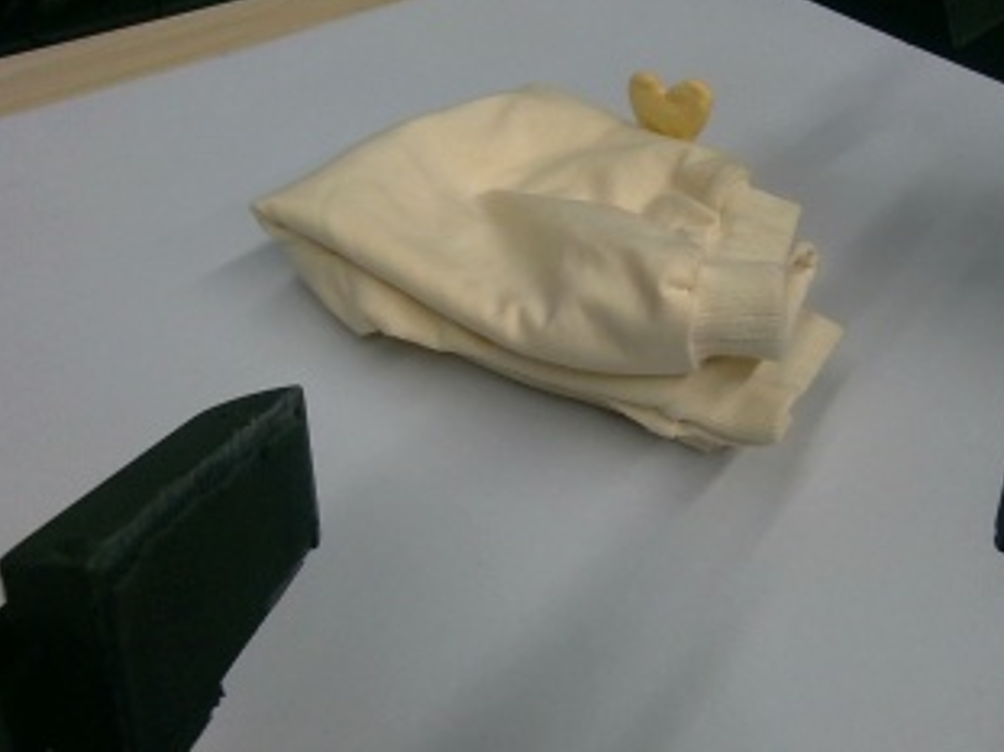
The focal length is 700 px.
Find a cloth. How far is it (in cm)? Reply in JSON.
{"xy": [550, 243], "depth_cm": 24.2}
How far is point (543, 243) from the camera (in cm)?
24.5
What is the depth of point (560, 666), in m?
0.204
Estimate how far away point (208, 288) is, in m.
0.278
